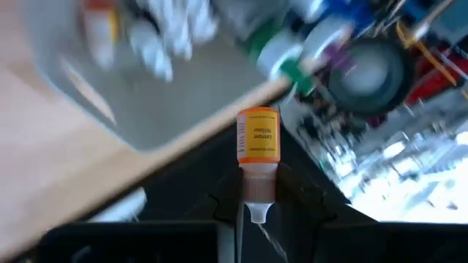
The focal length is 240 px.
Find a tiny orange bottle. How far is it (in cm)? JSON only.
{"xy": [259, 117], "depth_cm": 9.7}
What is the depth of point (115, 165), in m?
0.375
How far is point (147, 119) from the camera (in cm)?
19.6
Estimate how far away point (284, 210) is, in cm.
8.2
